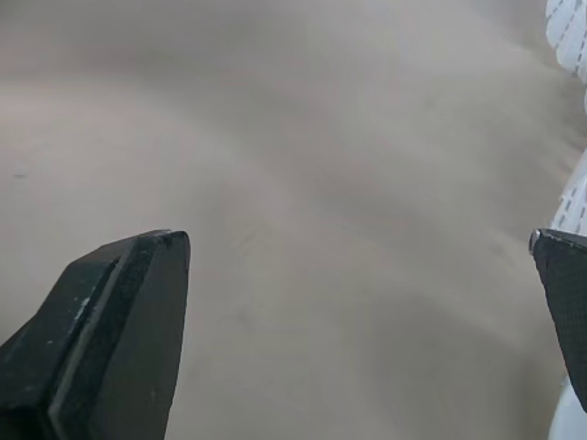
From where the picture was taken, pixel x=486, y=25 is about 20.7 cm away.
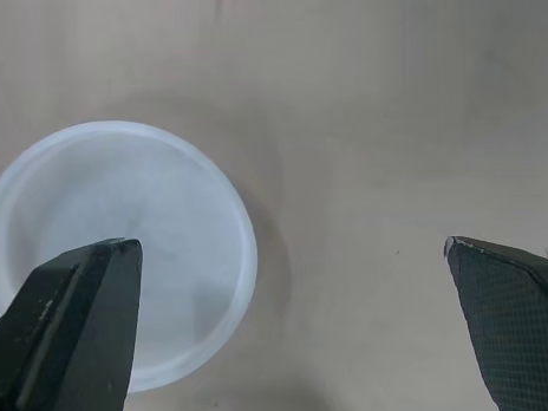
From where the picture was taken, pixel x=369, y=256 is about 12.7 cm away.
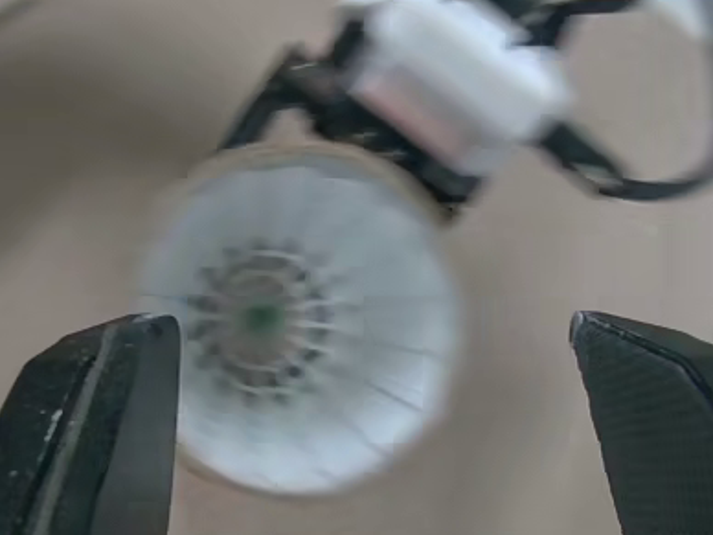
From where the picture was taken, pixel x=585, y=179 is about 20.0 cm away.
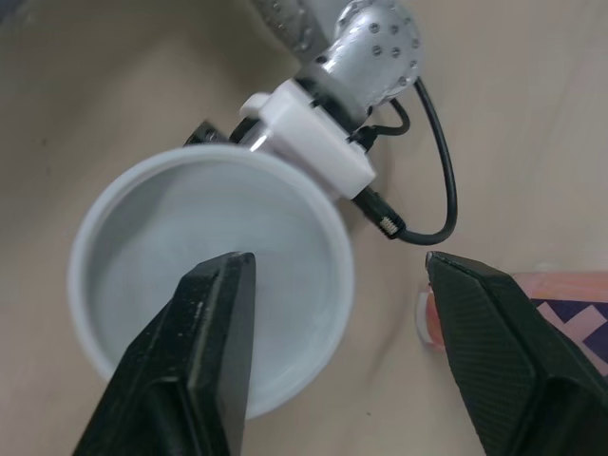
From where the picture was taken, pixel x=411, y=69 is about 20.7 cm away.
